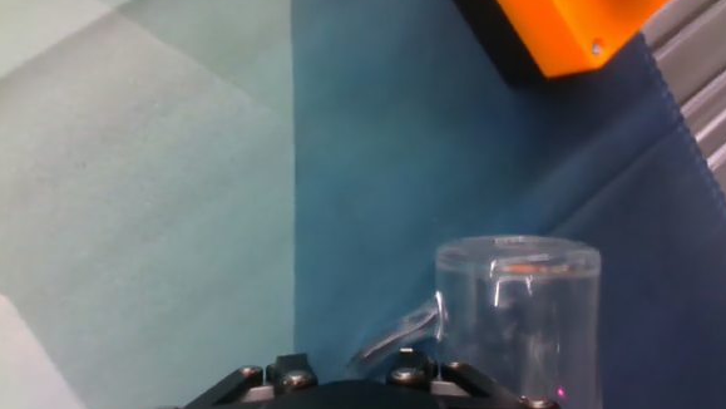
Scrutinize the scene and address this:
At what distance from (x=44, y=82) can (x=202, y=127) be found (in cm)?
6.3

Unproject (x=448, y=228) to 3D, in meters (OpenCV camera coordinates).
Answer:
(0.044, 0.013, 0.295)

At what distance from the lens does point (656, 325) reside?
1.130 ft

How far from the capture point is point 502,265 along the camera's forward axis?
27.1cm

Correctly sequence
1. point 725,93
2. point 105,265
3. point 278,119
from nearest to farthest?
point 105,265
point 278,119
point 725,93

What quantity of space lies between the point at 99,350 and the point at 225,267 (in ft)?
0.203

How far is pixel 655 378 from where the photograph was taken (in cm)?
34.6

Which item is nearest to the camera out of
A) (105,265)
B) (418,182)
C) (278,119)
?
(105,265)

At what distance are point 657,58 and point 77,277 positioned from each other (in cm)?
32.8

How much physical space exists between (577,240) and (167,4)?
24.3 cm

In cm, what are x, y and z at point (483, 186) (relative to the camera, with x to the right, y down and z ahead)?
(6.4, -1.0, 30.0)

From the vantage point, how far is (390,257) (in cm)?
28.5

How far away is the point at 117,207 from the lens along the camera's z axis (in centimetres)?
24.1

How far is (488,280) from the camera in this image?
27.0 centimetres

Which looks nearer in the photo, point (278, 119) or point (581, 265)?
point (278, 119)

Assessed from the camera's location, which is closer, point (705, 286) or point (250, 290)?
point (250, 290)

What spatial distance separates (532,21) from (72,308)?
0.232 meters

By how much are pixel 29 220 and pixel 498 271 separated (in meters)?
0.205

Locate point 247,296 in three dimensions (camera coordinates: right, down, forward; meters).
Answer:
(-0.054, 0.043, 0.263)

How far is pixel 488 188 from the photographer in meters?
0.301

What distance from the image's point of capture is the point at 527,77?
30.4 cm

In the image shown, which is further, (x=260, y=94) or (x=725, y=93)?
(x=725, y=93)

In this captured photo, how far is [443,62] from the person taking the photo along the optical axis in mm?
287
